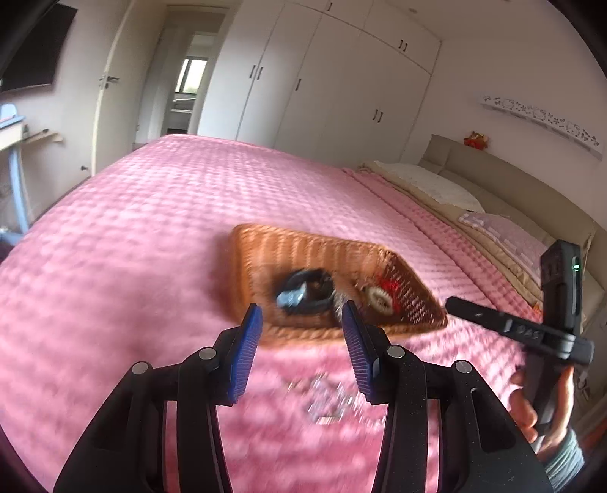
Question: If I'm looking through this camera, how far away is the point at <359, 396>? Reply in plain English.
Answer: Its depth is about 0.207 meters.

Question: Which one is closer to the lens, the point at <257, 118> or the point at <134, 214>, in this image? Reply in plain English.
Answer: Closer: the point at <134, 214>

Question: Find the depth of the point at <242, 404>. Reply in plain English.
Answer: 0.166 meters, roughly.

